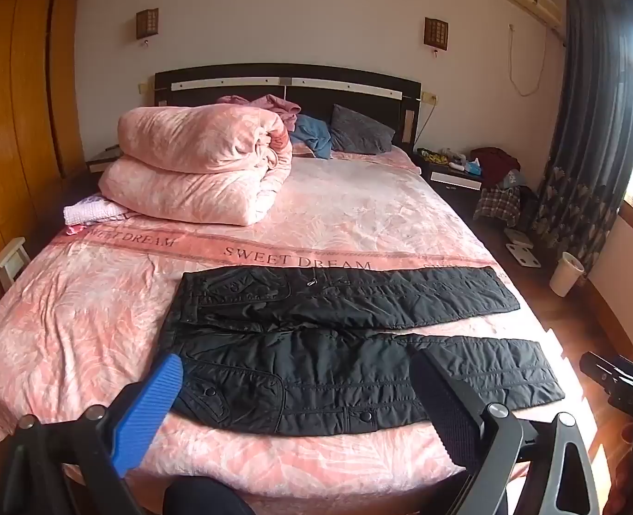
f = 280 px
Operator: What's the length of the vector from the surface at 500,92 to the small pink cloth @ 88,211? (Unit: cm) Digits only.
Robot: 286.4
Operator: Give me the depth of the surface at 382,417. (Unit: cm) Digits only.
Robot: 42.0
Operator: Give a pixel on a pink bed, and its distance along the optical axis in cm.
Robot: 64,306, 51.0 centimetres
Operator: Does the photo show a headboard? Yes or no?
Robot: yes
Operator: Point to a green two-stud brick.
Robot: not found
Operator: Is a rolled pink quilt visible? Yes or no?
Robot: yes
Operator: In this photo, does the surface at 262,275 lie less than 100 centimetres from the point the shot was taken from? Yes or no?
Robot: yes
